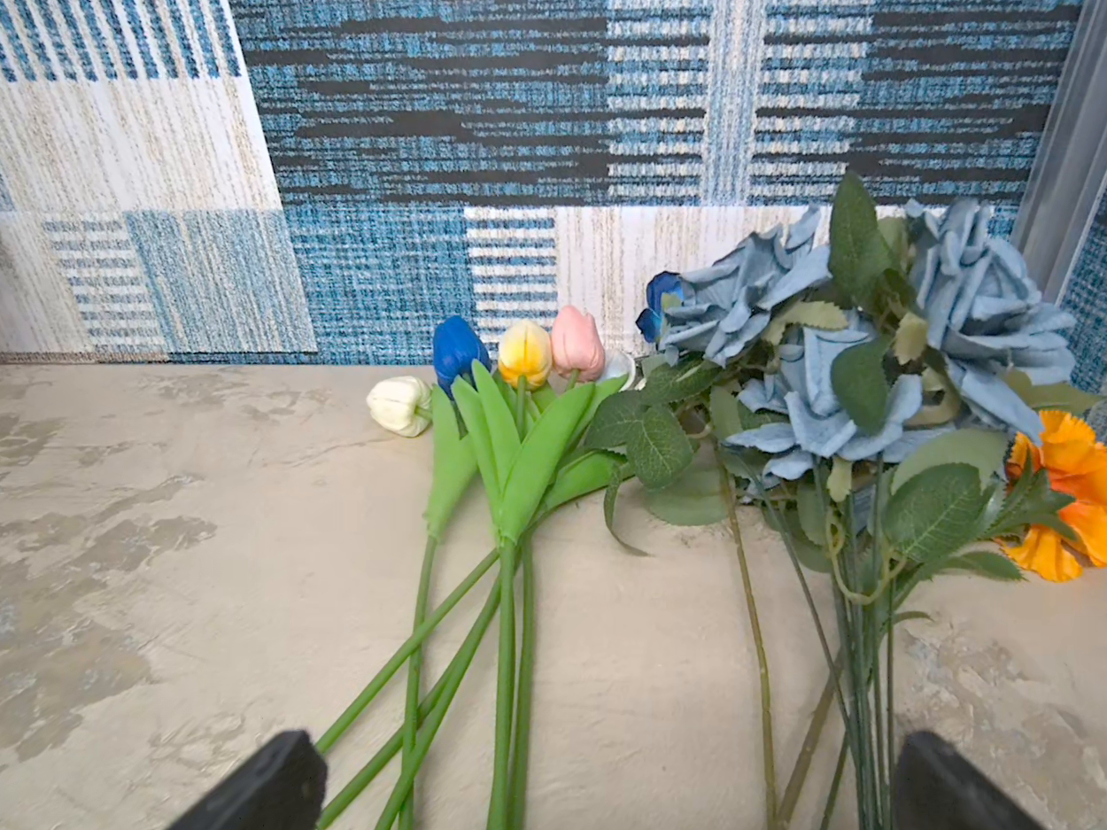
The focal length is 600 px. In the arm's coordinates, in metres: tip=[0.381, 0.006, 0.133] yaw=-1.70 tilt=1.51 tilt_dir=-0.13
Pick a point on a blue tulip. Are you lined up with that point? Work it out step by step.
Blue tulip: pixel (460, 348)
Going straight down, the gripper lands: below the picture
Error right in the picture ≈ -0.085 m
Error up in the picture ≈ 0.282 m
Picture right, in the arm's axes = (cos(yaw), sin(yaw)) = (cos(-1.70), sin(-1.70)) = (-0.129, -0.992)
Picture up, in the arm's axes = (-sin(yaw), cos(yaw)) = (0.992, -0.129)
Move = error right * picture right + error up * picture up = -0.085 * (-0.129, -0.992) + 0.282 * (0.992, -0.129) = (0.291, 0.048) m
Goal = tip + move = (0.381, 0.006) + (0.291, 0.048) = (0.672, 0.054) m
Distance to move = sqrt(0.291^2 + 0.048^2) = 0.295 m
Lined up (within 0.02 m)? 0.295 >= 0.02, so no
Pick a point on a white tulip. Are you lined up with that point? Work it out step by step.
White tulip: pixel (400, 407)
Going straight down, the gripper lands: below the picture
Error right in the picture ≈ -0.126 m
Error up in the picture ≈ 0.276 m
Picture right, in the arm's axes = (cos(yaw), sin(yaw)) = (cos(-1.70), sin(-1.70)) = (-0.129, -0.992)
Picture up, in the arm's axes = (-sin(yaw), cos(yaw)) = (0.992, -0.129)
Move = error right * picture right + error up * picture up = -0.126 * (-0.129, -0.992) + 0.276 * (0.992, -0.129) = (0.290, 0.089) m
Goal = tip + move = (0.381, 0.006) + (0.290, 0.089) = (0.671, 0.095) m
Distance to move = sqrt(0.290^2 + 0.089^2) = 0.303 m
Lined up (within 0.02 m)? 0.303 >= 0.02, so no
